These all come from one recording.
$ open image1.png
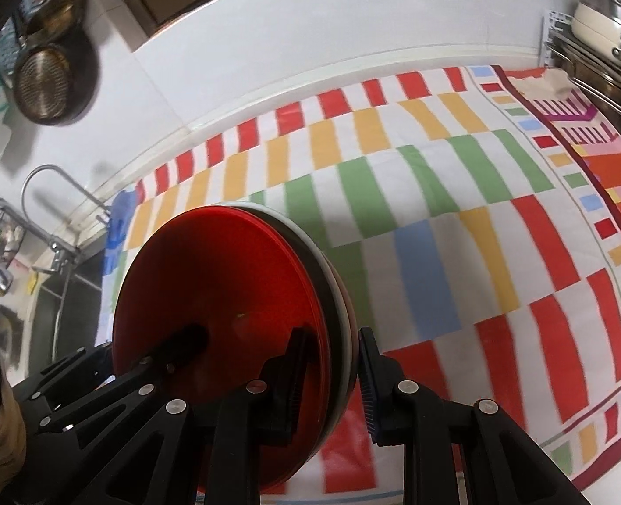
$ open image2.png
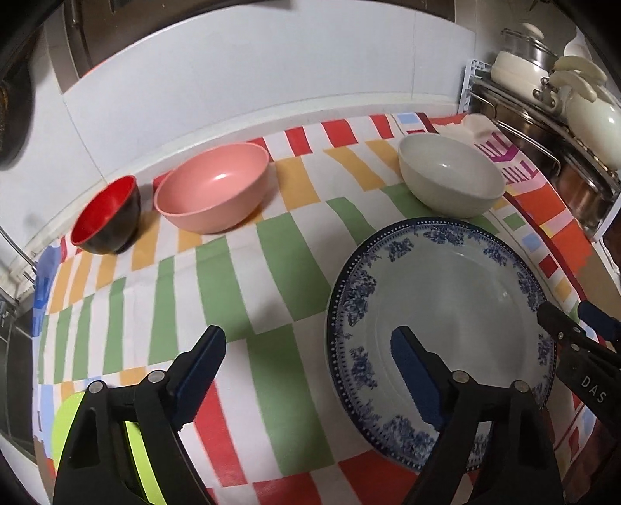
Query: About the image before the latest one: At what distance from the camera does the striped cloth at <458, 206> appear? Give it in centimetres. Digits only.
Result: 22.6
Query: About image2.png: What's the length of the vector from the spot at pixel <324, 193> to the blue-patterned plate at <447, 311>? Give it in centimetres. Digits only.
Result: 16.3
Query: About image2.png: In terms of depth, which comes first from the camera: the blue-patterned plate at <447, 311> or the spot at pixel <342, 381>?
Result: spot at pixel <342, 381>
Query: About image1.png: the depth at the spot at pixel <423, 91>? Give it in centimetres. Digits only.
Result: 32.2
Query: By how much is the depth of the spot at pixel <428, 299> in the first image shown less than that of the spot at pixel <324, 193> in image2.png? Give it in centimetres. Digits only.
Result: 4.3
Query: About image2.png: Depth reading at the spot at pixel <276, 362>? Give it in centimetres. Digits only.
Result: 15.0
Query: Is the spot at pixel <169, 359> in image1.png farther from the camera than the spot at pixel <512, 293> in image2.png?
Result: nope
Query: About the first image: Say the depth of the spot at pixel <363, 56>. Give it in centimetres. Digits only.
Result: 33.2
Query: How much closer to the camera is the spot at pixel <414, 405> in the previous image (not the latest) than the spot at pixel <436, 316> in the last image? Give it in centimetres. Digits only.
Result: 9.0
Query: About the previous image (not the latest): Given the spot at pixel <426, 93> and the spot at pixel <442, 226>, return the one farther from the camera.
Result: spot at pixel <426, 93>
